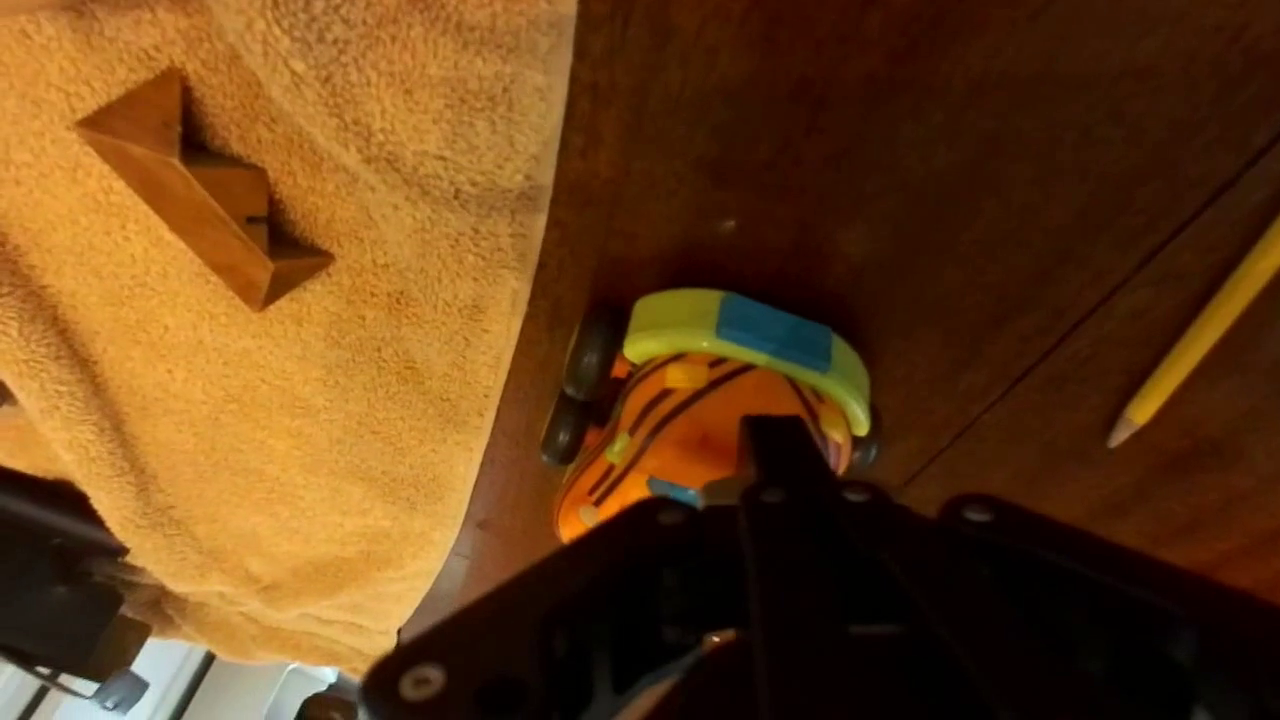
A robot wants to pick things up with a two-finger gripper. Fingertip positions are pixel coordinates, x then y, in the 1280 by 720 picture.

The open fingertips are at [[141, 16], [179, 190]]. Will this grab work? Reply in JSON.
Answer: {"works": false, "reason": "finger_hits_object"}

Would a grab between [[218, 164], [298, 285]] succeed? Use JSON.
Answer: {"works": false, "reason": "finger_hits_object"}

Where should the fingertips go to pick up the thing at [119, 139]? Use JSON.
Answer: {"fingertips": [[103, 172], [297, 126]]}

